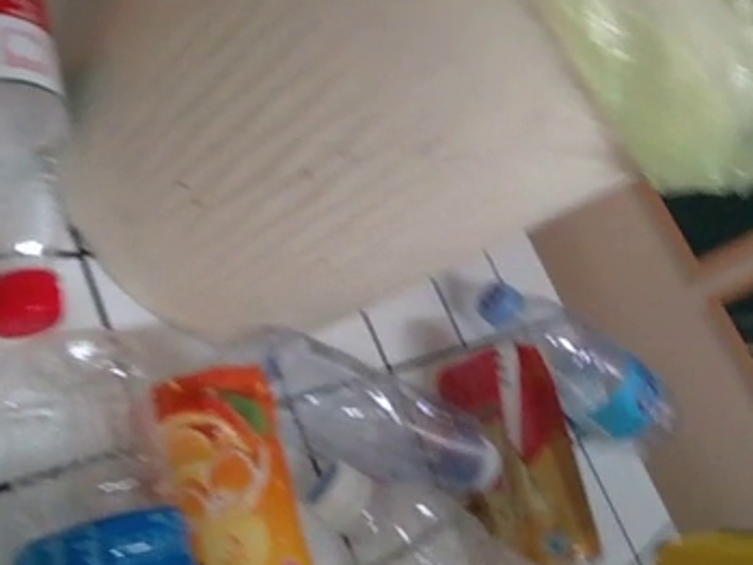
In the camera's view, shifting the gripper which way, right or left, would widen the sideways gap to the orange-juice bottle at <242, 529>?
right
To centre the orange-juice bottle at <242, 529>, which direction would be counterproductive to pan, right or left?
right
